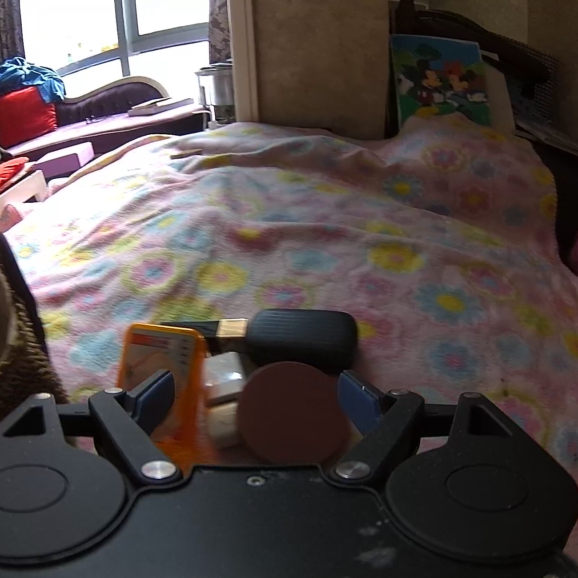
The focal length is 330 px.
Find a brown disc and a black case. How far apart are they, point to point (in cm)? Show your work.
Brown disc: pixel (292, 411), depth ≈ 19.6 cm
Black case: pixel (303, 340), depth ≈ 23.0 cm
Difference across the image ≈ 4.1 cm
Depth difference = 23.0 − 19.6 = 3.4 cm
Straight-line distance = √(difference across the image² + depth difference²) = √(4.1² + 3.4²) = 5.3 cm
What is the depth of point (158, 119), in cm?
111.0
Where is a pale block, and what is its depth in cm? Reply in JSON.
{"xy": [226, 387], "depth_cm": 21.9}
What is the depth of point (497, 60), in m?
0.517
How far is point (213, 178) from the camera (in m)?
0.488
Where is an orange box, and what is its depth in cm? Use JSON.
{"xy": [166, 356], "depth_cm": 20.8}
